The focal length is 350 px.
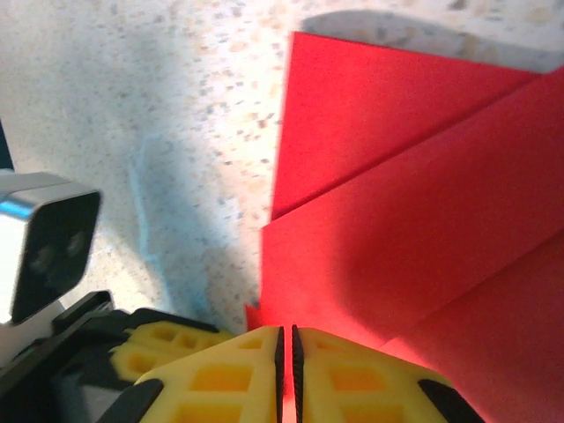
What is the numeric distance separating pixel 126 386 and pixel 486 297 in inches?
4.40

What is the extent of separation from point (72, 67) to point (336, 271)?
0.227 m

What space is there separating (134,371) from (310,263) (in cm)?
7.6

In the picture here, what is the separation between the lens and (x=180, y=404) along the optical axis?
56 mm

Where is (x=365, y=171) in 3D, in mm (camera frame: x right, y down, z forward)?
(20, -11, 86)

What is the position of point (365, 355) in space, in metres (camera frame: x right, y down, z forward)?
(0.017, 0.029, 0.071)

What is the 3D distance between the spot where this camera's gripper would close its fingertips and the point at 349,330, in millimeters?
21

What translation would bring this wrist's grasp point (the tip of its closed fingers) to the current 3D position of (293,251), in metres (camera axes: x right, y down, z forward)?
(0.002, -0.023, 0.018)

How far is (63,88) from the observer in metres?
0.249

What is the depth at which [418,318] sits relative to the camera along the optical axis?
3.35 inches

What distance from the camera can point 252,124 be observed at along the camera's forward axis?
11.4 centimetres

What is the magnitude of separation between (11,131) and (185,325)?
481 mm

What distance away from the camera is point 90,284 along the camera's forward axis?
1.153 ft

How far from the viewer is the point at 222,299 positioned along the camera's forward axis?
0.519 ft

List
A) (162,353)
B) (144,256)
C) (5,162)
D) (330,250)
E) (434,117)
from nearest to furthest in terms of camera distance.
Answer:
1. (434,117)
2. (330,250)
3. (162,353)
4. (144,256)
5. (5,162)

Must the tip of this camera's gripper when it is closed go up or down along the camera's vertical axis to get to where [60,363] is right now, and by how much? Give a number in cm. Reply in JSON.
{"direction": "down", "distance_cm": 2.0}

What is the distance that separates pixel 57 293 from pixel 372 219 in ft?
0.383

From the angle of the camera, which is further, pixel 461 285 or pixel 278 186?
pixel 278 186

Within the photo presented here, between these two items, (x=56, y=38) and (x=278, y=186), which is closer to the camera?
(x=278, y=186)

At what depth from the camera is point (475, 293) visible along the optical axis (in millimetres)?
74

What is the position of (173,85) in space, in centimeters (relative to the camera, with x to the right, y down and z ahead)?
(-4.6, -5.3, 14.2)

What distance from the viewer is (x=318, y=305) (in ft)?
0.359

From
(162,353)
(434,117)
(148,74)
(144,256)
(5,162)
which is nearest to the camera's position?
(434,117)

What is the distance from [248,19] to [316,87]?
3.5cm

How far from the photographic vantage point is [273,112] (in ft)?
0.345

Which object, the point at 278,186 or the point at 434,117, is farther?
the point at 278,186

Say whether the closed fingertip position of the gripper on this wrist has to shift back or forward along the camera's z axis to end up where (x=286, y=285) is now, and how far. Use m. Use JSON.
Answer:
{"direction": "forward", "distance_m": 0.026}
